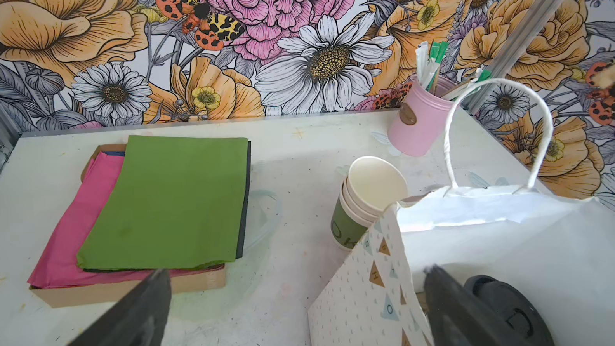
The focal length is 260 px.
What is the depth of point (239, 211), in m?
0.382
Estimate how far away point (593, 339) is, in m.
0.227
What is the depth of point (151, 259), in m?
0.332
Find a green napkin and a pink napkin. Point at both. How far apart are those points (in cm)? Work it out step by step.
Green napkin: at (169, 218), depth ≈ 37.0 cm
Pink napkin: at (58, 272), depth ≈ 30.5 cm
Gap across the image ≈ 10.6 cm
Depth gap = 37.0 - 30.5 = 6.5 cm
Distance = sqrt(gap across the image^2 + depth gap^2) = sqrt(10.6^2 + 6.5^2) = 12.4 cm
